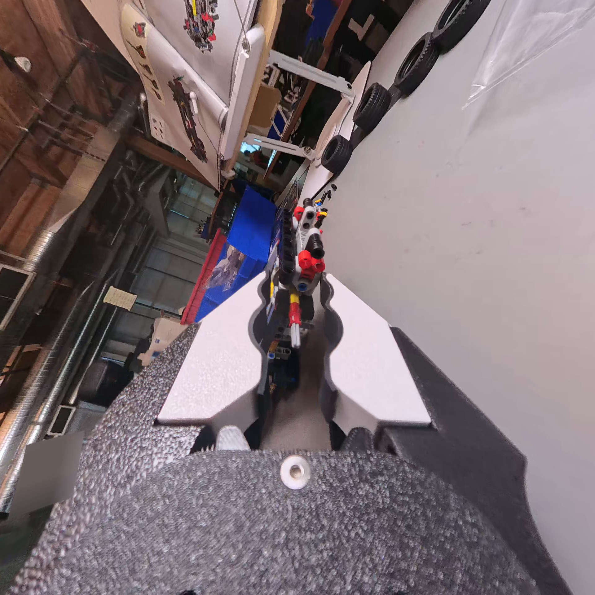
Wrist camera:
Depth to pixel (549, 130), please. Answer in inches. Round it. Close to 4 inches.
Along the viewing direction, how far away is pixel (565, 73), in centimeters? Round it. That's 11 centimeters.
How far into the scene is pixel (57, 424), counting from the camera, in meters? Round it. Depth: 4.88 meters.
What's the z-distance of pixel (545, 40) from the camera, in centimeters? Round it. Maybe 11 centimeters.
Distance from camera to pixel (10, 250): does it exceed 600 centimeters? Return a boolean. false
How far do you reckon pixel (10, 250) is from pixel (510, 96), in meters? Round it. The distance is about 5.07 meters.
